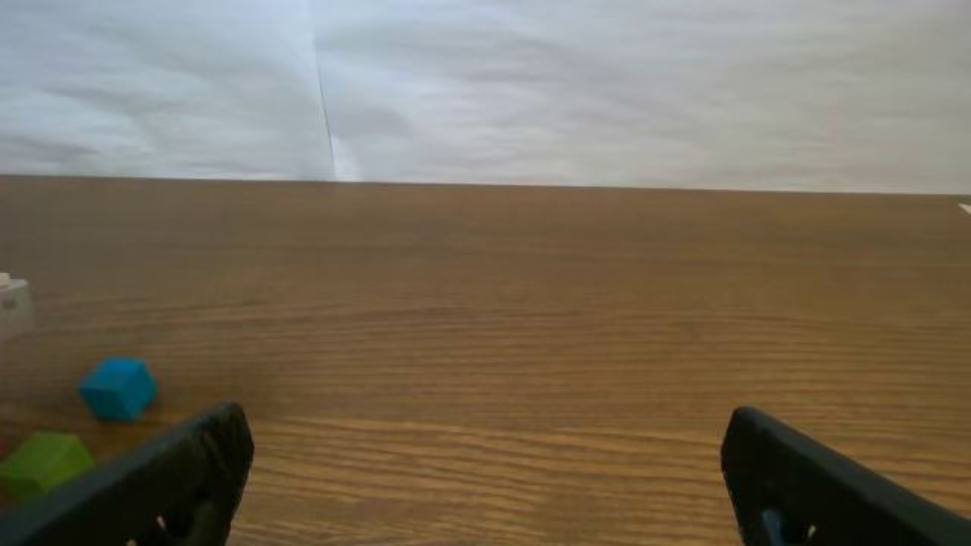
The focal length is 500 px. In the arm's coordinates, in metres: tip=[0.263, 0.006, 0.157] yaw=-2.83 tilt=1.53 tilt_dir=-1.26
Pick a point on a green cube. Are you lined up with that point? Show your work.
Green cube: pixel (52, 457)
Spot straight below the gripper: below the picture
Offset right in the picture ≈ -0.229 m
Offset up in the picture ≈ 0.100 m
Picture right, in the arm's axes = (cos(yaw), sin(yaw)) = (cos(-2.83), sin(-2.83)) = (-0.952, -0.307)
Picture up, in the arm's axes = (-sin(yaw), cos(yaw)) = (0.307, -0.952)
Move = offset right × picture right + offset up × picture up = -0.229 × (-0.952, -0.307) + 0.100 × (0.307, -0.952) = (0.249, -0.025) m
New position = tip + move = (0.263, 0.006) + (0.249, -0.025) = (0.512, -0.019) m
Length of the move = √(0.249² + (-0.025)²) = 0.250 m
Lined up (within 0.02 m)? 0.250 ≥ 0.02, so no
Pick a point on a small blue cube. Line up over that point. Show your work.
Small blue cube: pixel (119, 389)
Spot straight below the gripper: below the picture
Offset right in the picture ≈ -0.230 m
Offset up in the picture ≈ 0.153 m
Picture right, in the arm's axes = (cos(yaw), sin(yaw)) = (cos(-2.83), sin(-2.83)) = (-0.952, -0.307)
Picture up, in the arm's axes = (-sin(yaw), cos(yaw)) = (0.307, -0.952)
Move = offset right × picture right + offset up × picture up = -0.230 × (-0.952, -0.307) + 0.153 × (0.307, -0.952) = (0.266, -0.075) m
New position = tip + move = (0.263, 0.006) + (0.266, -0.075) = (0.529, -0.069) m
Length of the move = √(0.266² + (-0.075)²) = 0.276 m
Lined up before moving (within 0.02 m)? 0.276 ≥ 0.02, so no
